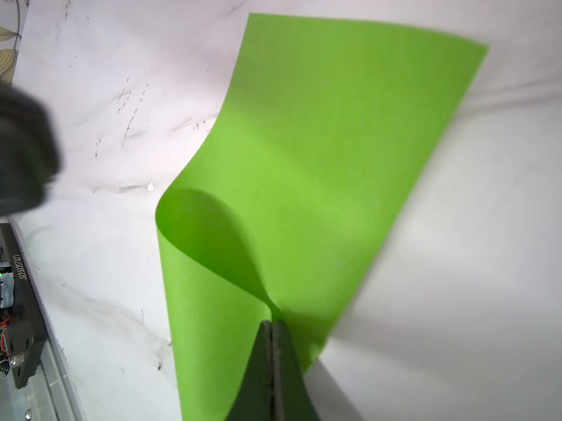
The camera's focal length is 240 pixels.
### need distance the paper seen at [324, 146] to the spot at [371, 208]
roughly 28 mm

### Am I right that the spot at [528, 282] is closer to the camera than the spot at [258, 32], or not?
yes

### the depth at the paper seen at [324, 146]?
roughly 90 mm

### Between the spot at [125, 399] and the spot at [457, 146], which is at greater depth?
the spot at [125, 399]

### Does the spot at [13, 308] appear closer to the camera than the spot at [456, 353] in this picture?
no

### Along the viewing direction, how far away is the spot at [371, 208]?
roughly 83 mm

